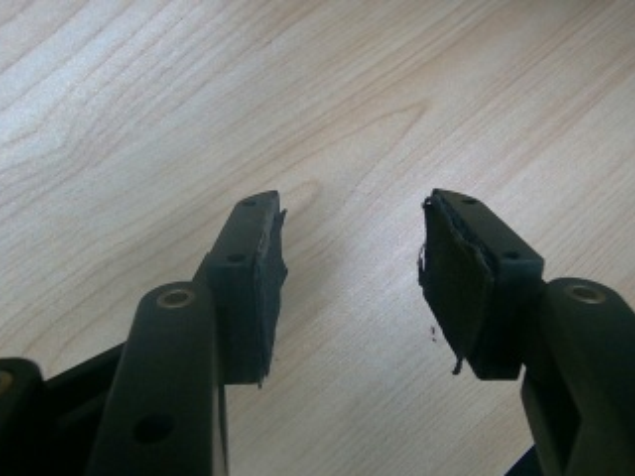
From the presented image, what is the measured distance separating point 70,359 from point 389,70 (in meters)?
0.14

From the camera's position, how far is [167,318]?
0.232ft

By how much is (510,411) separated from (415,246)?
0.07m

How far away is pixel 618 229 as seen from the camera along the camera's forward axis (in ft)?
0.56

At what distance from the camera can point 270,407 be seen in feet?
0.47

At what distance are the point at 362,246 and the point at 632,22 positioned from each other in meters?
0.15

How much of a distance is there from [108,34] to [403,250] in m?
0.12

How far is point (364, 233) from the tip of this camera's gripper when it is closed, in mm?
39

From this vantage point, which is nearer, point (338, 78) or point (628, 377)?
point (628, 377)

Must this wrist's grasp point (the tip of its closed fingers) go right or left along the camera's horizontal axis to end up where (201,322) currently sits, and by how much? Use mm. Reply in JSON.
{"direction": "left", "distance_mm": 32}

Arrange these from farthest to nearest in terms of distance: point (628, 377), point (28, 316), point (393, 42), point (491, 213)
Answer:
1. point (393, 42)
2. point (28, 316)
3. point (491, 213)
4. point (628, 377)

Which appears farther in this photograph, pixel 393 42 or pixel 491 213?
pixel 393 42

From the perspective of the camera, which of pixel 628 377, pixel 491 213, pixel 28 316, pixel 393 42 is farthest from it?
pixel 393 42

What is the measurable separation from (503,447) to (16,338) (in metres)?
0.17

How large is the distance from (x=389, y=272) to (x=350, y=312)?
0.065ft

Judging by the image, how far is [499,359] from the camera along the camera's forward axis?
3.24 inches

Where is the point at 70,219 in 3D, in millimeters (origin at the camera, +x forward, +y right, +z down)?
(133, -76, -6)

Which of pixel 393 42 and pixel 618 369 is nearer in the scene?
pixel 618 369

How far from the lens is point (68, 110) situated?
5.27 inches

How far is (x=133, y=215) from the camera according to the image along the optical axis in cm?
13.7

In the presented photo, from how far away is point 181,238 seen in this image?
139 mm

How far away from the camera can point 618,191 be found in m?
0.17

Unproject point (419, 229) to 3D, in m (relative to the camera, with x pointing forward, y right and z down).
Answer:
(0.154, 0.037, -0.003)

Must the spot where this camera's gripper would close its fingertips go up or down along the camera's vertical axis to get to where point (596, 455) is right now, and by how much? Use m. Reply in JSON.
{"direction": "down", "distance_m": 0.021}

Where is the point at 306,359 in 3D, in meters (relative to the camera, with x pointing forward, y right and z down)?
(0.145, -0.004, 0.041)

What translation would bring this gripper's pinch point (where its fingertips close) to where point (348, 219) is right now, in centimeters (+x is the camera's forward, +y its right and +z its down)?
(3.7, -0.2, -1.3)

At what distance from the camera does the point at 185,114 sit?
0.460 ft
